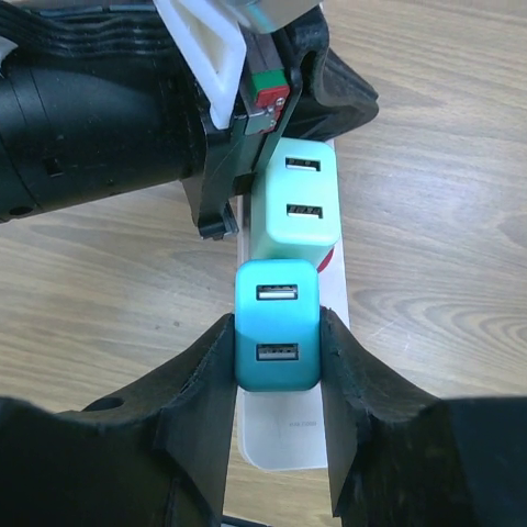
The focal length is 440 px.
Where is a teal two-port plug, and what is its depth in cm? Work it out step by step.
Location: (277, 354)
Endpoints: (277, 259), (277, 390)
Size in pixels = 390 - 259 = 131 px
Physical size ≈ 3.6 cm
Distance from the camera = focal length * physical size / size in pixels = 440 * 3.6 / 131 = 12.1 cm
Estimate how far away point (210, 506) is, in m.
0.094
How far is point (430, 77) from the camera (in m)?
0.276
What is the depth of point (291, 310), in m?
0.121
